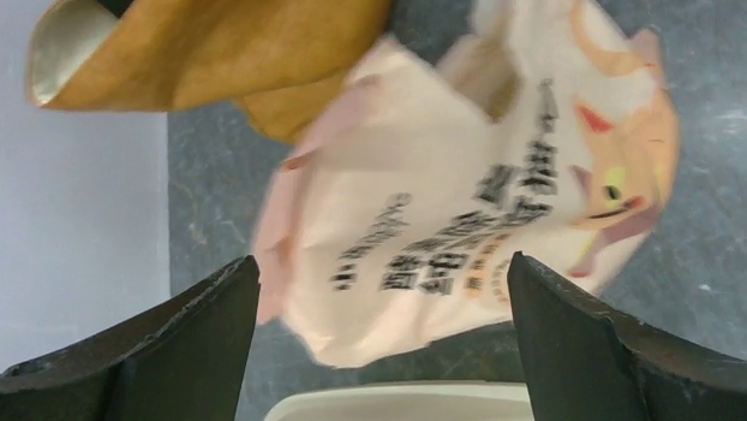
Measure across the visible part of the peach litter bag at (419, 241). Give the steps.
Physical size: about 24.2 cm
Opposite edges: (313, 357), (616, 28)
Size in the image = sqrt((616 - 313)^2 + (357 - 28)^2) = 447 px
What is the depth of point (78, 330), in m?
0.57
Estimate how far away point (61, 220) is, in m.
0.56
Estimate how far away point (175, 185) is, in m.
0.65
